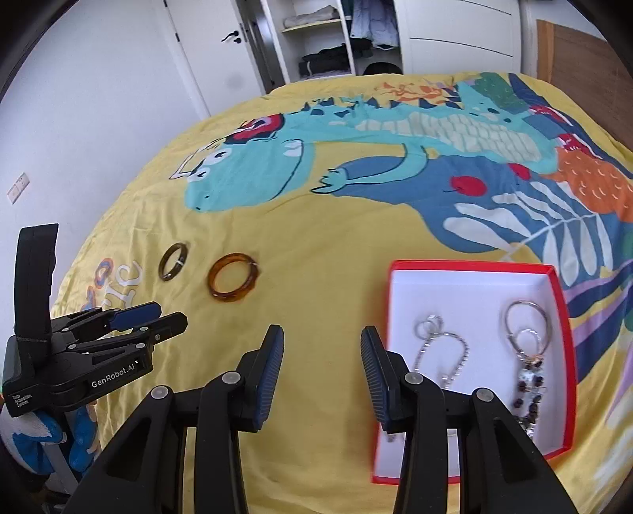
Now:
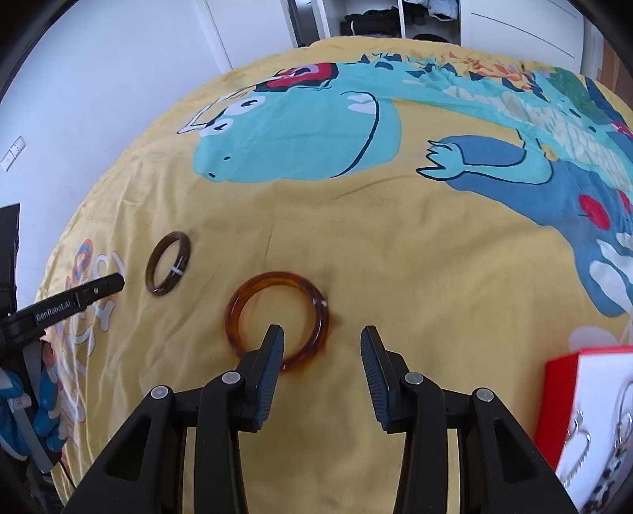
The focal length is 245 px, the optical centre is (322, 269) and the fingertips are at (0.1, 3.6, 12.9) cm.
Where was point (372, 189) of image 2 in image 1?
[284, 205]
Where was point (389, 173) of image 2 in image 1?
[296, 194]
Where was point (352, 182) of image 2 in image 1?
[274, 203]
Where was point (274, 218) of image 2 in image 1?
[232, 229]
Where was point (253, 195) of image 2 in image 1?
[221, 218]
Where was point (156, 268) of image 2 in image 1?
[165, 265]
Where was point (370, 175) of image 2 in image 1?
[285, 197]
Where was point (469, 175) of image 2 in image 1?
[349, 186]
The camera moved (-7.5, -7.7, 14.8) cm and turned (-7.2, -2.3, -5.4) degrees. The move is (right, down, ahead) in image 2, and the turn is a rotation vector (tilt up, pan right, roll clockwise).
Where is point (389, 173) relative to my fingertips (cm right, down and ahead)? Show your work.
In image 1: (296, 194)
Lens distortion: too large to triangulate
Depth by eye ≈ 20.4 cm
Right of the camera ≈ 6.2 cm
Down from the camera ≈ -8.7 cm
From the fingertips = (right, down, depth) - fingertips = (6.2, -8.7, 20.4) - (0.1, 3.6, 12.9) = (6.1, -12.3, 7.5) cm
Between the fingers? no
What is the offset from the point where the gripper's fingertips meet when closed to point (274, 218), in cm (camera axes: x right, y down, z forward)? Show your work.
In image 1: (232, 229)
Lens distortion: too large to triangulate
Depth by eye ≈ 20.5 cm
Right of the camera ≈ -4.1 cm
Down from the camera ≈ -4.4 cm
From the fingertips = (right, down, depth) - fingertips = (-4.1, -4.4, 20.5) - (0.1, 3.6, 12.9) = (-4.2, -8.0, 7.6) cm
Between the fingers? no
